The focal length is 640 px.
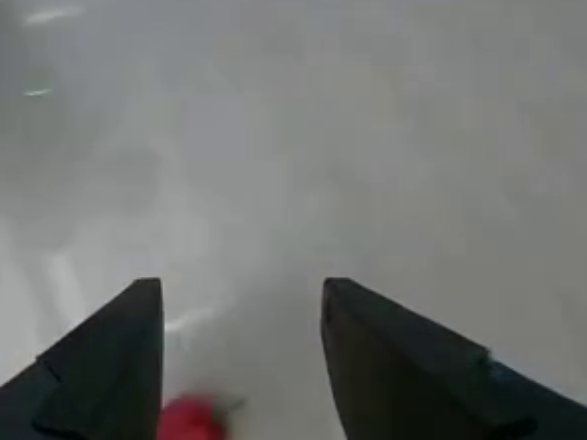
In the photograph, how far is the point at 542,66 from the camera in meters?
0.252

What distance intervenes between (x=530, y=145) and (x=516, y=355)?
0.075 metres

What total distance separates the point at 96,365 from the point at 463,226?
0.619ft

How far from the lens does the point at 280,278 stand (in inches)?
9.24

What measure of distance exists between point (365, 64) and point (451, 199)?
2.33 inches

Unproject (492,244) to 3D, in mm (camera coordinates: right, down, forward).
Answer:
(68, 9, 241)

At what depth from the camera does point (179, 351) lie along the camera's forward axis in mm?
228

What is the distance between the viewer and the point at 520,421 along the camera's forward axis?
0.215ft

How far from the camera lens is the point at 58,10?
246 mm

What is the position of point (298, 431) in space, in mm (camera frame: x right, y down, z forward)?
(1, 73, 227)

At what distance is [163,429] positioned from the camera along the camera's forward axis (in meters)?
0.207

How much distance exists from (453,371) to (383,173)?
17.1 centimetres

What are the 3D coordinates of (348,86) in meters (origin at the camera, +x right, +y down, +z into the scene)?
(0.019, -0.050, 0.247)

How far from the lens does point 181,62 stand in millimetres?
245

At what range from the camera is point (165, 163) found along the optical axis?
239 millimetres

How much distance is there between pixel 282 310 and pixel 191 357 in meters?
0.037

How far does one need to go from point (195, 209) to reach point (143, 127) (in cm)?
3.8

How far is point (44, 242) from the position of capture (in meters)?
0.231
